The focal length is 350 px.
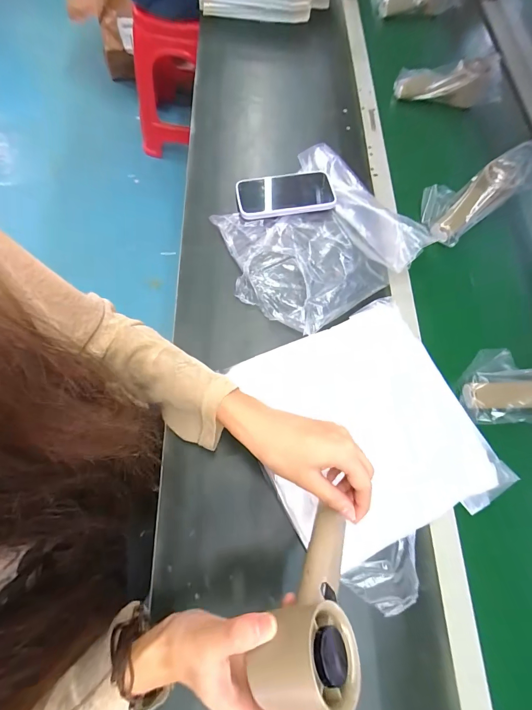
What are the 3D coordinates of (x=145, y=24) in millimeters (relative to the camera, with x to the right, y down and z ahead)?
(-387, -1057, 1106)

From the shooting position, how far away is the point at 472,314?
622 mm

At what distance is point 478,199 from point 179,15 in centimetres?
117.6

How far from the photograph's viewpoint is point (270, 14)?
68.3 centimetres

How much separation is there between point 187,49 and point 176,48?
0.042 meters

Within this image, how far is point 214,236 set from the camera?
52.1 cm

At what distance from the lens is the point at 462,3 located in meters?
0.752

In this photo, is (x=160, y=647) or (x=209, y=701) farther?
(x=160, y=647)

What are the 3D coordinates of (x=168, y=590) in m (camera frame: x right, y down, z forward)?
(-0.101, 0.244, 0.357)

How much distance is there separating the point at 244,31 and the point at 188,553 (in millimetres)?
929

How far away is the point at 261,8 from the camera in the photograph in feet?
2.211

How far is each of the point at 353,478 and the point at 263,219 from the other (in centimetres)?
39.7

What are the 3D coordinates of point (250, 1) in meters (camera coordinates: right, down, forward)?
(-0.029, -0.672, 0.656)

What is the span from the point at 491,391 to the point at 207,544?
382 millimetres

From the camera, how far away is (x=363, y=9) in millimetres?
799

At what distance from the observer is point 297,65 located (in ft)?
2.043

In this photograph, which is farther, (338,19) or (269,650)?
(338,19)

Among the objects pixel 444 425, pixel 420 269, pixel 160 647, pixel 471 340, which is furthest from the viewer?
pixel 471 340

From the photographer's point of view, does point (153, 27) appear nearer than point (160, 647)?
No

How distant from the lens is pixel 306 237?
0.517m

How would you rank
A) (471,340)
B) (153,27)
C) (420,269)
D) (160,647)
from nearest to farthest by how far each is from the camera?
(160,647) → (420,269) → (471,340) → (153,27)

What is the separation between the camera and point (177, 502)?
0.394 m

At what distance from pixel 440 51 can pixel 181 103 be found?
1263mm
